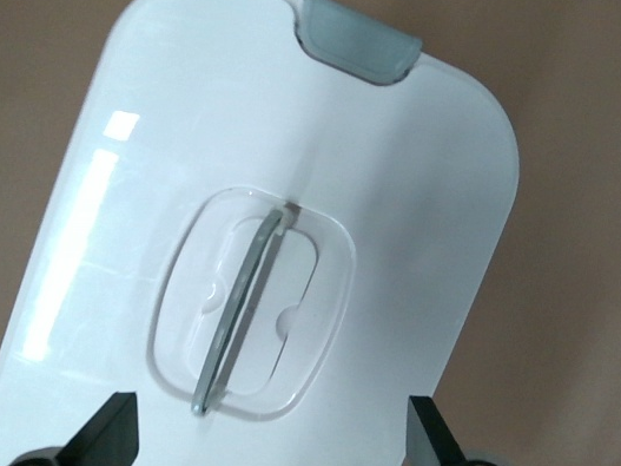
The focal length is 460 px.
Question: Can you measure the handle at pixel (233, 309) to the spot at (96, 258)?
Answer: Roughly 3.2 inches in a straight line.

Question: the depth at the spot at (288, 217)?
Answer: Maybe 10.1 inches.

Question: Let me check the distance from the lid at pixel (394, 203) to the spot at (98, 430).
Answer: 7.5 inches

